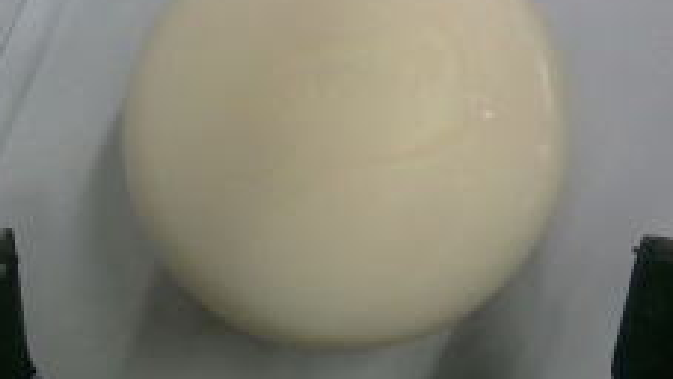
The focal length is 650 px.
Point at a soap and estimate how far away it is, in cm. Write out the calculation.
Location: (345, 128)
Opposite edges: (123, 130), (564, 130)
Span in the image = 564 - 123 = 441 px
True span: about 6.1 cm
Depth = focal length * true span / span in the image = 650 * 6.1 / 441 = 9.0 cm
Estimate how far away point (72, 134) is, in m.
0.127
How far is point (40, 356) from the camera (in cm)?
12.5
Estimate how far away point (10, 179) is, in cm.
12.7
